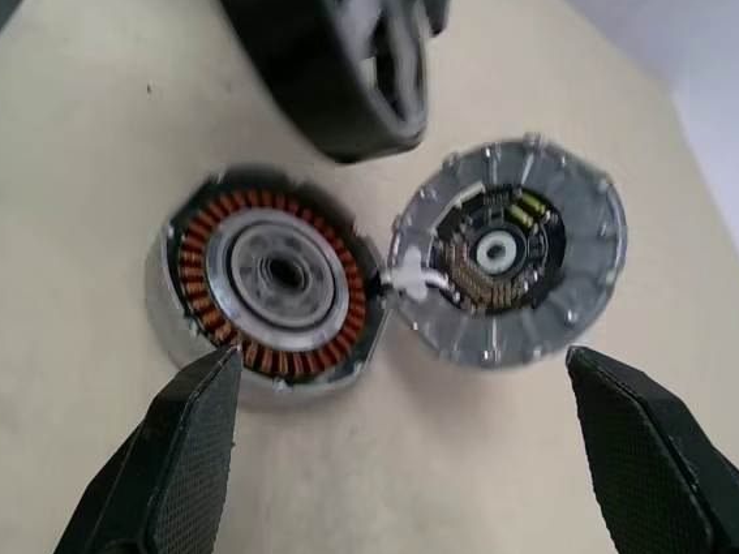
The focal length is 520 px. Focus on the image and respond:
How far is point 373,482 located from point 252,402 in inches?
2.33

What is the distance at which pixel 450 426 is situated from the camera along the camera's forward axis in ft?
0.76

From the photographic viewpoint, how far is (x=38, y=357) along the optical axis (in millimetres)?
150

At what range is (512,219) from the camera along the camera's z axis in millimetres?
191

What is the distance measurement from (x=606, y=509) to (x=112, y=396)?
0.14 m

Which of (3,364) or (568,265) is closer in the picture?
(3,364)

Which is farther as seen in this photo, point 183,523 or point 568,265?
point 568,265

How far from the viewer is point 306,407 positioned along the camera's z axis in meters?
0.20

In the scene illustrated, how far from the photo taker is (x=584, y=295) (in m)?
0.17

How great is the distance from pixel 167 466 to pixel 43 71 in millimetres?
198

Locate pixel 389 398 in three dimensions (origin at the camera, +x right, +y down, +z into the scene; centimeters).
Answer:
(0.9, 5.2, 22.0)

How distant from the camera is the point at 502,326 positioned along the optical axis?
0.18 meters

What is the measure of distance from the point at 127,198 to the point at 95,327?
56 millimetres

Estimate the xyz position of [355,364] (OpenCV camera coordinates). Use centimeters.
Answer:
(-0.5, 3.3, 19.0)

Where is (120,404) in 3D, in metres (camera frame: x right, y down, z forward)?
(-0.079, 0.041, 0.158)

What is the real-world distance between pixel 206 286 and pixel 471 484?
0.14 m

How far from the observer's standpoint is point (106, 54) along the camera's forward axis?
0.22 meters

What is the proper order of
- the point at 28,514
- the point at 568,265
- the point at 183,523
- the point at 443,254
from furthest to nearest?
1. the point at 443,254
2. the point at 568,265
3. the point at 28,514
4. the point at 183,523

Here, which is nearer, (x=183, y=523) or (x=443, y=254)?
(x=183, y=523)

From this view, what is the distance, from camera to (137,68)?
0.23 meters

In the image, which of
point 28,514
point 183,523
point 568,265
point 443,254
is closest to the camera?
point 183,523

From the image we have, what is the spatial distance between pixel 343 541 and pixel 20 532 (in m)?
0.10

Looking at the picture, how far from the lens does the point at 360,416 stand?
0.21 metres
